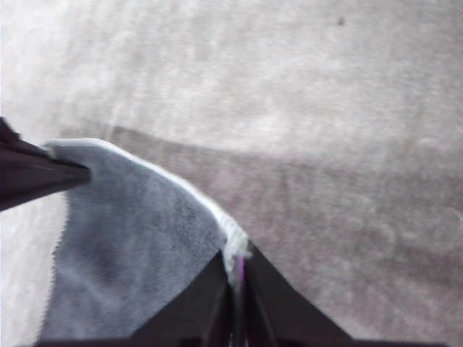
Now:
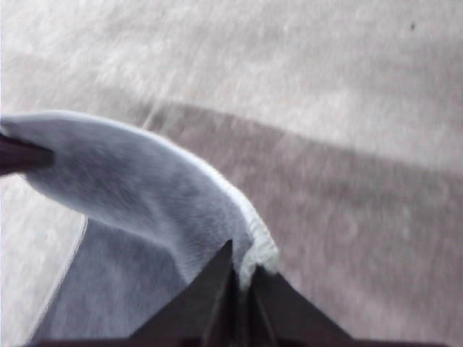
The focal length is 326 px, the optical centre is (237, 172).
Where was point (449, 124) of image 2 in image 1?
[388, 145]
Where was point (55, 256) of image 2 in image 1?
[35, 310]
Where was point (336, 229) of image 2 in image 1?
hidden
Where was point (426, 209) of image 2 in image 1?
[368, 258]
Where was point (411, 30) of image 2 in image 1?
[340, 25]
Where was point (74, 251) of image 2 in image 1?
[49, 306]
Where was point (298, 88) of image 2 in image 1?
[229, 113]
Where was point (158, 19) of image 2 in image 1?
[103, 49]
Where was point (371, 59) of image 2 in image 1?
[298, 70]
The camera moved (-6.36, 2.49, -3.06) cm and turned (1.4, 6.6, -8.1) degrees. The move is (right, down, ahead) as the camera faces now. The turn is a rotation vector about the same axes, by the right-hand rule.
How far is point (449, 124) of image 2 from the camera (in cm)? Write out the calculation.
Same point in image 1: (388, 145)
Lens distortion: small
With the camera's turn undone = (388, 145) rotated by (-1.4, -6.6, 8.1) degrees = (346, 172)
Disparity in x = 346 - 449 = -103 px
Pixels from centre = 346 - 237 = 109 px
Depth = (focal length * move right - pixels from centre * move ahead) / disparity = (326 * (-6.36) - 109 * (-3.06)) / (-103) = (-2073.36 - (-333.54)) / (-103) = -1739.82 / (-103) = 16.9 cm
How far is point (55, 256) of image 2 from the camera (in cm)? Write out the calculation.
Same point in image 1: (35, 310)
Lens distortion: small
With the camera's turn undone = (35, 310) rotated by (-1.4, -6.6, 8.1) degrees = (-44, 296)
Disparity in x = -44 - 55 = -99 px
Pixels from centre = -44 - 237 = -281 px
Depth = (focal length * move right - pixels from centre * move ahead) / disparity = (326 * (-6.36) - (-281) * (-3.06)) / (-99) = (-2073.36 - 859.86) / (-99) = -2933.22 / (-99) = 29.6 cm
